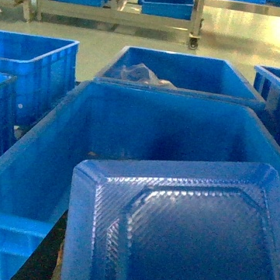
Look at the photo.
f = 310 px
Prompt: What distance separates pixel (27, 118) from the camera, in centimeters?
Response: Estimated at 74.1 centimeters.

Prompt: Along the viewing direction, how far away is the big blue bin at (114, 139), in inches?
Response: About 25.4 inches.

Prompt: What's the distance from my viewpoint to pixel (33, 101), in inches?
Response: Approximately 29.5 inches.

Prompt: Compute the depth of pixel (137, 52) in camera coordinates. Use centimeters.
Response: Pixel (137, 52) sits about 102.5 centimeters away.

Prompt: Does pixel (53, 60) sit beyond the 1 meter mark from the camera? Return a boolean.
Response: False

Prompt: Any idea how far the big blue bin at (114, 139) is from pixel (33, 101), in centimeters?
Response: It comes to 24.5 centimeters.

